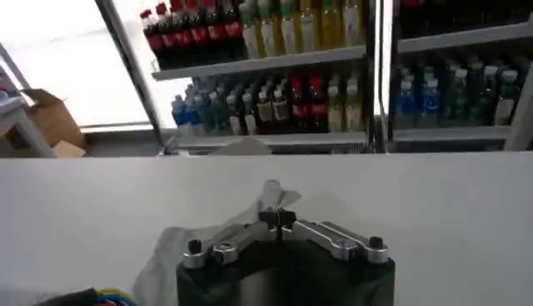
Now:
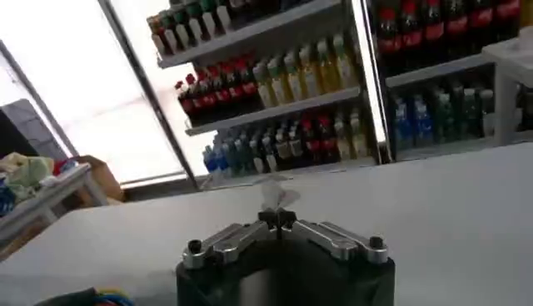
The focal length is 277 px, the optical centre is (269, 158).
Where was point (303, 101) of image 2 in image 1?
[296, 55]
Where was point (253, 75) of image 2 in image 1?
[239, 13]
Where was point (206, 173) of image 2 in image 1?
[175, 127]
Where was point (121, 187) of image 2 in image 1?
[81, 131]
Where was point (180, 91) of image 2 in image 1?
[147, 23]
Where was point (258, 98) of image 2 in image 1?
[242, 44]
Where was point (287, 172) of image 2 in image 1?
[267, 137]
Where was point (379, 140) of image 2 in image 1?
[375, 114]
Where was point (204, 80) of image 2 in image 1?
[178, 11]
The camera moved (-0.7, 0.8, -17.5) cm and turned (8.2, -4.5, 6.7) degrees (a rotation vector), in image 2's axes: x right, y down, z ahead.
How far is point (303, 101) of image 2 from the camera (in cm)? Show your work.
In image 1: (296, 55)
Lens distortion: small
Without the rotation = (296, 55) rotated by (-8.2, 4.5, -6.7) degrees = (307, 94)
Parallax in y = 94 - 101 = -7 px, too small to triangulate
Estimated depth ≈ 120.2 cm
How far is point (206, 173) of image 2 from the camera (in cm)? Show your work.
In image 1: (175, 127)
Lens distortion: small
Without the rotation = (175, 127) rotated by (-8.2, 4.5, -6.7) degrees = (198, 177)
Parallax in x = 198 - 206 = -8 px, too small to triangulate
Estimated depth ≈ 239.2 cm
